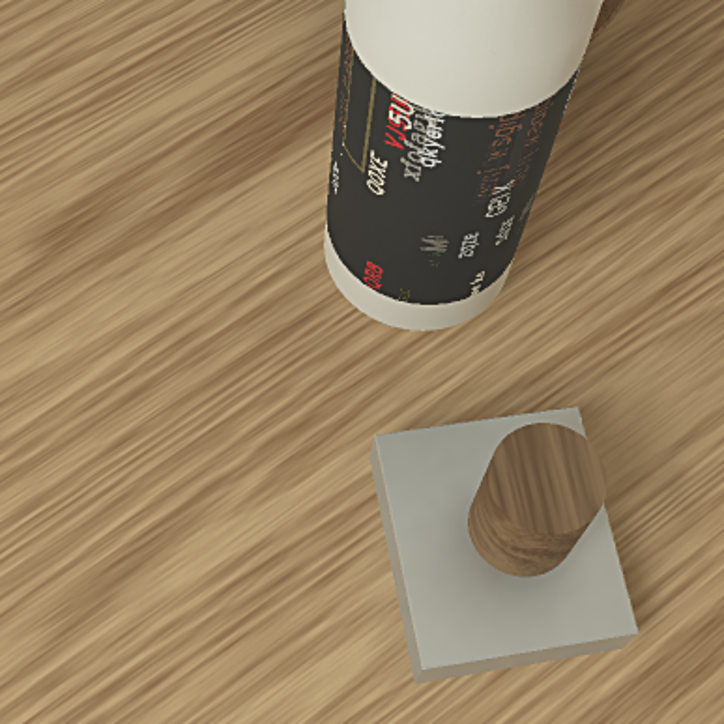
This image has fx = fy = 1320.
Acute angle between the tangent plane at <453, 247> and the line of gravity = 0°
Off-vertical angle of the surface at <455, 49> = 23°
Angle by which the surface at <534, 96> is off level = 90°
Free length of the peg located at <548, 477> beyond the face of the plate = 0.033 metres
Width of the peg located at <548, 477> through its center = 0.027 metres
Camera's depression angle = 64°
